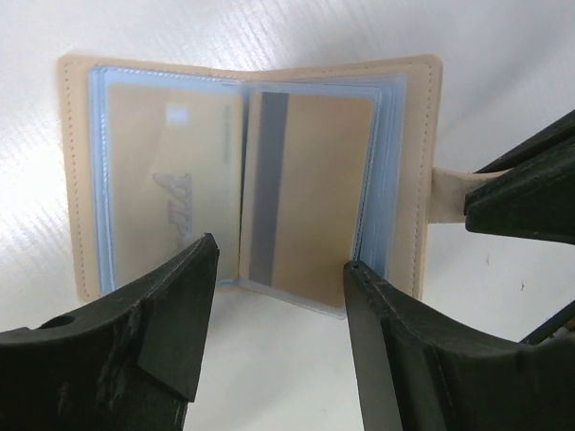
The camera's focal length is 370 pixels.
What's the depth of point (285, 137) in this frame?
154 mm
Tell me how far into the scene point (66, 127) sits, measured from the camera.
155 mm
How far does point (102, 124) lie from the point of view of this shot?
156 mm
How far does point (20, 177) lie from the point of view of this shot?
154 mm
